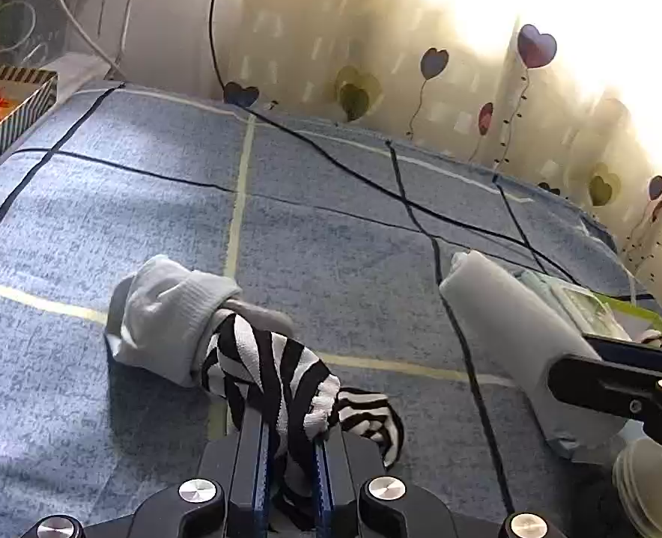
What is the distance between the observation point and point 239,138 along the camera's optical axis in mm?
448

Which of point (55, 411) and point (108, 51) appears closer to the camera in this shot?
point (55, 411)

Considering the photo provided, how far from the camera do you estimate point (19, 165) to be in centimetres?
29.2

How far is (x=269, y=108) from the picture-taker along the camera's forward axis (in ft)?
1.826

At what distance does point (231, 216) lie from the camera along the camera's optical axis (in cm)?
33.7

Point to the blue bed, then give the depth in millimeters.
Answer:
(49, 394), 183 millimeters

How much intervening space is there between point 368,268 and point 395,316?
0.050 meters

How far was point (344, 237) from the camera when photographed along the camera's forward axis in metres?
0.366

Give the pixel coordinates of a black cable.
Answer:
(363, 179)

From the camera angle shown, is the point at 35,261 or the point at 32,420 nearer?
the point at 32,420

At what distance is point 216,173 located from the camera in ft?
1.268

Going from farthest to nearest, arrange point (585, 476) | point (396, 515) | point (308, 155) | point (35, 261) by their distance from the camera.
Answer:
point (308, 155) > point (585, 476) > point (35, 261) > point (396, 515)

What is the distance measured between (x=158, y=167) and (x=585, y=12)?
24.58 inches

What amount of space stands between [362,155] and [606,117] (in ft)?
1.440

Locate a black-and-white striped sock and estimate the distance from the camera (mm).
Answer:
(273,372), 109 mm

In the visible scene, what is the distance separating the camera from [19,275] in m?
0.223

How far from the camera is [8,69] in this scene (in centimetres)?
37.1

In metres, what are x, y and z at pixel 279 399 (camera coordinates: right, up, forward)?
(-0.012, -0.030, 0.103)

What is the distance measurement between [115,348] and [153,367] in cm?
3.6

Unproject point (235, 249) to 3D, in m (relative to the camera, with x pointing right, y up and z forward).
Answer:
(-0.067, 0.014, 0.317)
